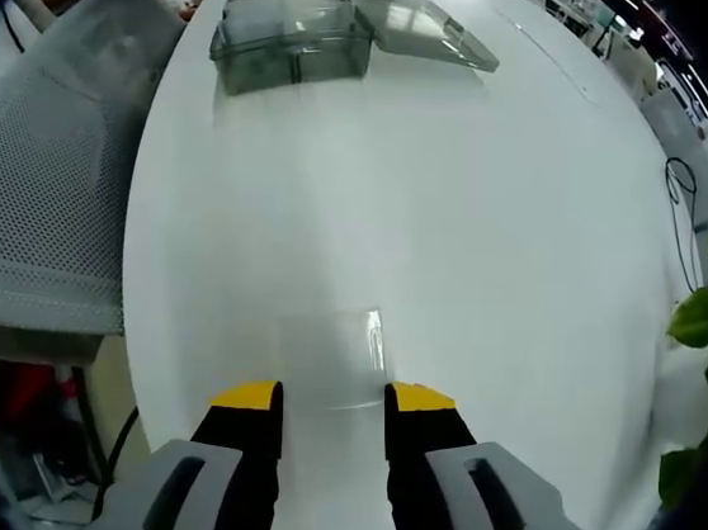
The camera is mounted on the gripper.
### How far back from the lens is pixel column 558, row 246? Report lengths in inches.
5.9

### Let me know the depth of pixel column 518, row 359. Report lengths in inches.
5.1

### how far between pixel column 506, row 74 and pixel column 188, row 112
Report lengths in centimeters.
31.7

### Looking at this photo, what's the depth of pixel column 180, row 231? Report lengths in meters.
0.131

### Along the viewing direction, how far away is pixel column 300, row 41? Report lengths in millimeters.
125

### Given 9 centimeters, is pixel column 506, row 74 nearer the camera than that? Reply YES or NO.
NO

